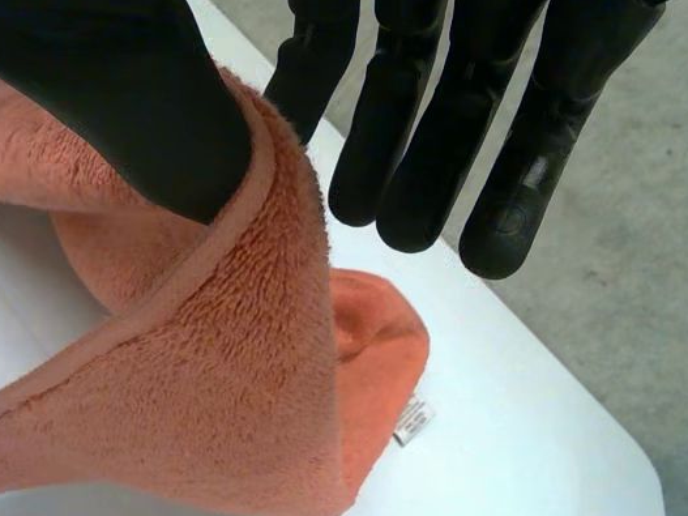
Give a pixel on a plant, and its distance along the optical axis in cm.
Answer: There isn't a plant in this view.
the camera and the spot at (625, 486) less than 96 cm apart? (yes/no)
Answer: yes
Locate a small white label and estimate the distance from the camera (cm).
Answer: (414, 419), 39.8 cm
